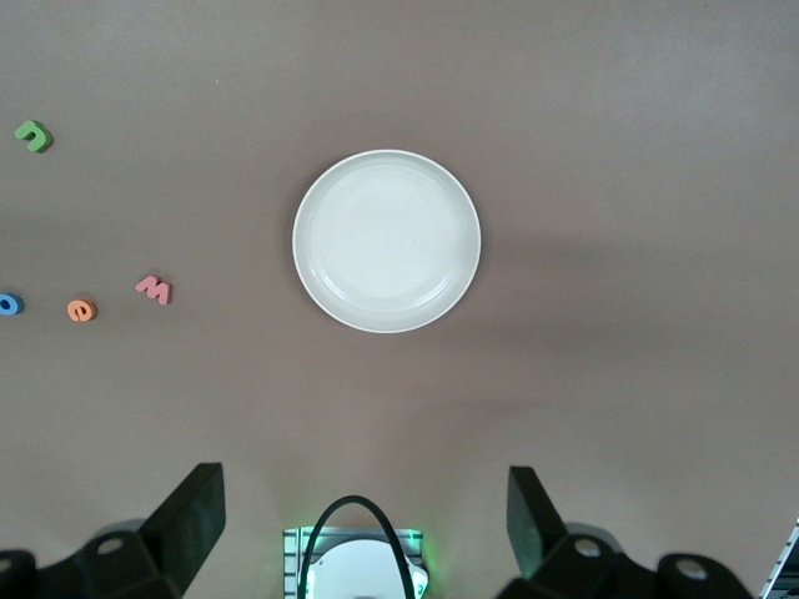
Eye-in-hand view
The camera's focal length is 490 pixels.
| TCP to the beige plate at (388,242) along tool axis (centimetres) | 37.7 |
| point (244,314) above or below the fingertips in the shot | above |
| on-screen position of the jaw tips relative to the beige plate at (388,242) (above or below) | below |
